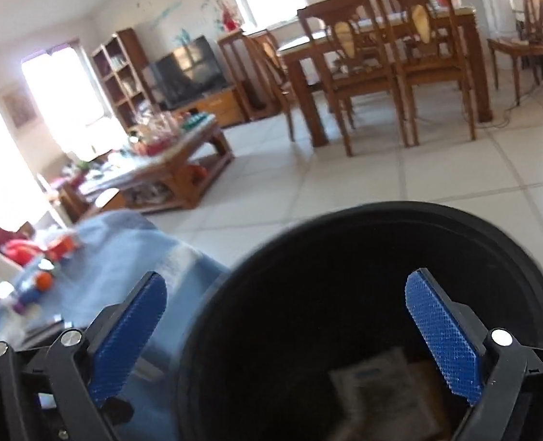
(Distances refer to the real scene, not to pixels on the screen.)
(1) Pixel (285, 179) and pixel (299, 46): distance? A rough figure will do.
Solution: The estimated distance from pixel (299, 46) to pixel (285, 179) is 1.0 m.
(2) If I'm looking through this camera, how far away is pixel (278, 73)? A rough figure will do.
Solution: The distance between the lens and pixel (278, 73) is 2.4 m.
(3) I want to know how far pixel (529, 98) is from the camera. A rough figure will do.
Solution: Pixel (529, 98) has a depth from the camera of 1.6 m.
(4) What's the distance to pixel (458, 6) from the camera position? A rough figure will do.
Solution: Pixel (458, 6) sits 1.3 m from the camera.
(5) Report the depth value at pixel (299, 46). A rough figure will do.
Solution: From the viewpoint of this photo, pixel (299, 46) is 1.9 m away.
(6) Farther one, pixel (151, 372) or pixel (285, 179)?
Solution: Of pixel (151, 372) and pixel (285, 179), the one farther from the camera is pixel (285, 179).
(7) Report the depth value at pixel (483, 198). A rough figure will do.
Solution: The distance between the lens and pixel (483, 198) is 1.2 m.
